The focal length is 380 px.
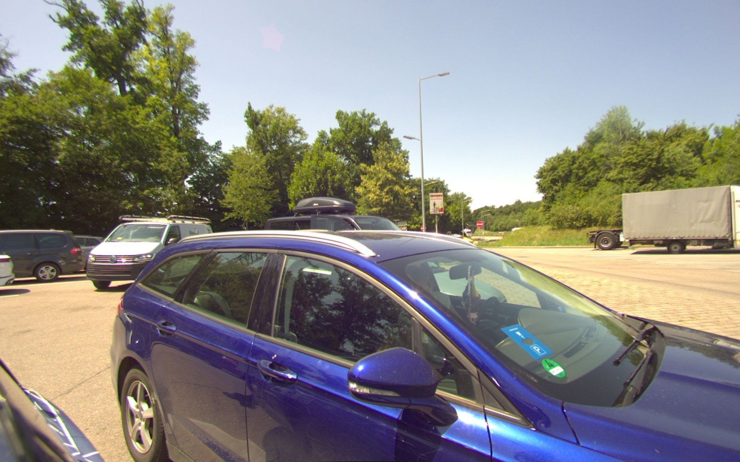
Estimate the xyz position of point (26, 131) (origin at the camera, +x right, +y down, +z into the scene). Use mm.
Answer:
(-18952, -5375, 21562)

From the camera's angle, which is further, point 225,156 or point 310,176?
point 225,156

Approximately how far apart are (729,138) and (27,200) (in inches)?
2146

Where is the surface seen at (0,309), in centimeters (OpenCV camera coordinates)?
(-756, 162, 801)

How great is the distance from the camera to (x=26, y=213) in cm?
2110

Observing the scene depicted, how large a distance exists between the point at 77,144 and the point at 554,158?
5057cm

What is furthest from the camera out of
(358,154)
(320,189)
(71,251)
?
(358,154)

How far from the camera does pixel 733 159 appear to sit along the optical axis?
33230 mm

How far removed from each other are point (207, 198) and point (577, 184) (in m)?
40.8

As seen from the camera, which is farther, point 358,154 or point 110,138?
point 358,154

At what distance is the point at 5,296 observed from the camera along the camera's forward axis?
386 inches

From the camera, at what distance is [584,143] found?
49.2 meters

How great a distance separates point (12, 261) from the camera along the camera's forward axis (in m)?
12.1

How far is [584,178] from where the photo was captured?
4432 centimetres

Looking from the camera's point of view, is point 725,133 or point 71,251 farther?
point 725,133

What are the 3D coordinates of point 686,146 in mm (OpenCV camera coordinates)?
(32382, -8152, 38641)

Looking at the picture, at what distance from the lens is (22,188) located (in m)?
21.1

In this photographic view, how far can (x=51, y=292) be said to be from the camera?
10565 millimetres

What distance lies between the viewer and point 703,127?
39393 mm

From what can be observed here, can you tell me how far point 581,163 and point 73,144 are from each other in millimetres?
48937

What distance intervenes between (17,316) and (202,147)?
127 ft

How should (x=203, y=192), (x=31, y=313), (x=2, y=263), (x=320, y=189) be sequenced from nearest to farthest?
(x=31, y=313) < (x=2, y=263) < (x=320, y=189) < (x=203, y=192)

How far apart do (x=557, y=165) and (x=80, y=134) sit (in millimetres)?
47757
